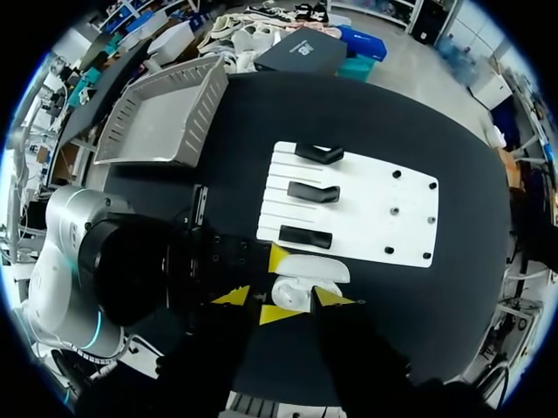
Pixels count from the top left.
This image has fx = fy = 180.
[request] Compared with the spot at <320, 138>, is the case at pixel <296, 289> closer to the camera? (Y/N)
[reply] Y
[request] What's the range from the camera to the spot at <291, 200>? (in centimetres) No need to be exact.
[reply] 27 cm, roughly.
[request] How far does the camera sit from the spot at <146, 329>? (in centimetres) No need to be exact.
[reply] 29 cm.
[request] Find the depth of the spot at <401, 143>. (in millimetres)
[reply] About 260 mm from the camera.
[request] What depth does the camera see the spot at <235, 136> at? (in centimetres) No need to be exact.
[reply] It's about 29 cm away.
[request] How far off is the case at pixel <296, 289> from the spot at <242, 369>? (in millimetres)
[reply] Best guess: 298 mm.
